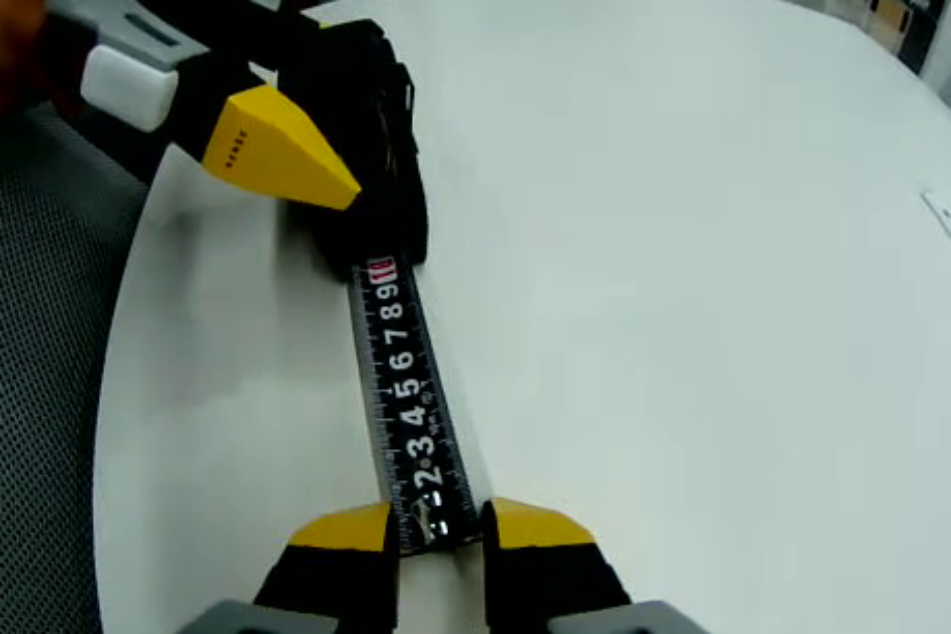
1. How wide is the black tape measure, for grasping purposes?
0.9 in
2. How far does the camera sit from the black tape measure?
5.0 in
